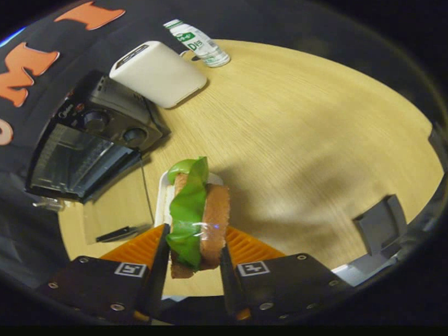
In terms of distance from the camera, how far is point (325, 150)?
19.5 centimetres

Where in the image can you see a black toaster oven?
(90, 142)

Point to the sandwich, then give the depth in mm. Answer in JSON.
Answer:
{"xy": [199, 219], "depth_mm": 107}

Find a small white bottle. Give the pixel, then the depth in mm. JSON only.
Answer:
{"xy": [197, 42], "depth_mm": 263}

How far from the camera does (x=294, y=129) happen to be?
8.69 inches

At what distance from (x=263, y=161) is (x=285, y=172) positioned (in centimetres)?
3.4

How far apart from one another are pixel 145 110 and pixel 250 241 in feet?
0.95

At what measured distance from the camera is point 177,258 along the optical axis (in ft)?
0.34

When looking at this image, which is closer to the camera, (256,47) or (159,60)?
(159,60)

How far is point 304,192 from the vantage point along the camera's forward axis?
194 millimetres

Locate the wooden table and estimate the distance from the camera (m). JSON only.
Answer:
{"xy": [309, 142], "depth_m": 0.208}

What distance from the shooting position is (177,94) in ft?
0.98

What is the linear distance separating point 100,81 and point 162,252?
0.28m

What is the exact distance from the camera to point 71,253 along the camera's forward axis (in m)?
0.39

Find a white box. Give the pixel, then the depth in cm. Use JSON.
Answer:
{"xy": [158, 73], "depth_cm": 24.2}

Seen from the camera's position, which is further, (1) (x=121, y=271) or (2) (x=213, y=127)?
(2) (x=213, y=127)

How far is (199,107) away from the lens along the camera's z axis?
31.1 cm

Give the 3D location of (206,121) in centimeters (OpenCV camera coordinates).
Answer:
(-2.8, -9.0, 29.2)

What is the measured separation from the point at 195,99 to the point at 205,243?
306 millimetres

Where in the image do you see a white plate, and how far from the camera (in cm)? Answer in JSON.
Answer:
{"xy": [162, 202], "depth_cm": 20.4}

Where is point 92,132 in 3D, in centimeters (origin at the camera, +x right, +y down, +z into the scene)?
(-19.0, -6.2, 20.6)

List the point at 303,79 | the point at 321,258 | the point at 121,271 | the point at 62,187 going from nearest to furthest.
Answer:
the point at 121,271, the point at 321,258, the point at 303,79, the point at 62,187

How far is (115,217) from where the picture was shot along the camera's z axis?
30.8 cm
